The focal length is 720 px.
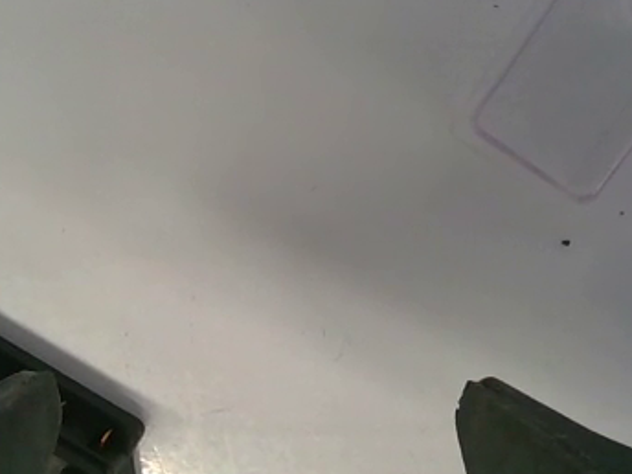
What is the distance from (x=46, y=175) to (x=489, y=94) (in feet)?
0.412

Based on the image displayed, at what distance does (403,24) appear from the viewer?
201mm

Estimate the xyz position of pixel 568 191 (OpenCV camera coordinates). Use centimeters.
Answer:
(6.9, -1.2, 20.4)

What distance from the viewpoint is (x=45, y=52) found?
0.203 meters

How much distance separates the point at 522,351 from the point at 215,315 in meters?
0.089

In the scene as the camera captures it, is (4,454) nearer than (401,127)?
Yes

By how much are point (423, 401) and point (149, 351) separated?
0.268ft

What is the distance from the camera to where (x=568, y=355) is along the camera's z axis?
0.681 ft

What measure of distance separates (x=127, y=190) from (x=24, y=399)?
0.091 metres

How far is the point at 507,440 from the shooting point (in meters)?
0.123

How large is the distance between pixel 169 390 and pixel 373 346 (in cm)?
6.2

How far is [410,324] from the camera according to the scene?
20.7 cm

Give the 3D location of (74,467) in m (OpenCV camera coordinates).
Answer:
(-0.065, 0.062, 0.185)

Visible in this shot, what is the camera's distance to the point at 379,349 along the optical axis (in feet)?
0.683

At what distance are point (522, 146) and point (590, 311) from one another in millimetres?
50

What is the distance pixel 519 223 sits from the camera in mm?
205

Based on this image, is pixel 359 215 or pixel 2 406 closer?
pixel 2 406

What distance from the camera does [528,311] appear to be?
20.7cm

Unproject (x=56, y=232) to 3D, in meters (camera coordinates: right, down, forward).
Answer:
(-0.076, -0.001, 0.207)

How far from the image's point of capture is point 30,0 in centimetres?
20.1
